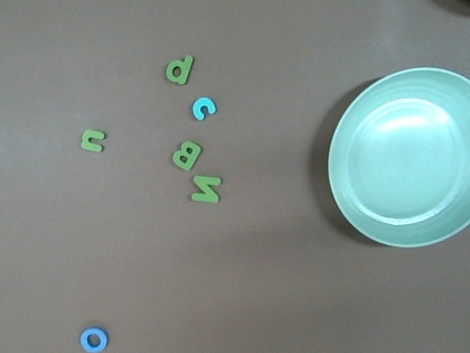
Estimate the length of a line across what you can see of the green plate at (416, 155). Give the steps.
Real size ≈ 19.7 cm
Edges: (416, 68), (416, 245)
Apparent size = 245 - 68 = 177 px
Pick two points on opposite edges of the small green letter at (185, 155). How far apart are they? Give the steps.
Real size ≈ 3.2 cm
Edges: (180, 167), (192, 142)
Apparent size = sqrt((192 - 180)^2 + (167 - 142)^2) = 28 px
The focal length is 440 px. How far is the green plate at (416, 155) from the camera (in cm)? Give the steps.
Distance from the camera = focal length * real size / apparent size = 440 * 19.7 / 177 = 49.0 cm
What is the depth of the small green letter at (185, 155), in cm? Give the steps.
Distance from the camera = focal length * real size / apparent size = 440 * 3.2 / 28 = 50.3 cm
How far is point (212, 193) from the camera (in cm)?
50.9
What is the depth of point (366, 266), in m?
0.530
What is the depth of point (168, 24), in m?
0.479
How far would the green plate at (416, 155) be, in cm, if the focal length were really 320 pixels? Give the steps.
Distance from the camera = focal length * real size / apparent size = 320 * 19.7 / 177 = 35.6 cm
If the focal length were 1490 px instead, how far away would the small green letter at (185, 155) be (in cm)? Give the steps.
Distance from the camera = focal length * real size / apparent size = 1490 * 3.2 / 28 = 170.3 cm
